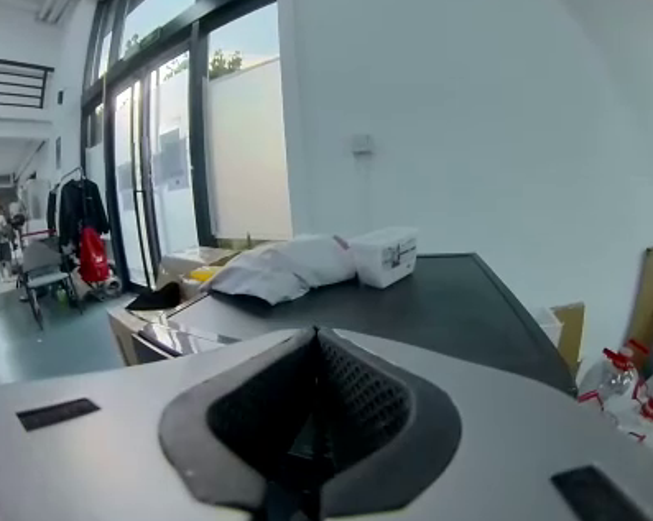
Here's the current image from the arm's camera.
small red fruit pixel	not in this picture
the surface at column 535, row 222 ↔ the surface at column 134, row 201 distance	10 feet
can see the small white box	yes
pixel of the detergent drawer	can't see any detergent drawer
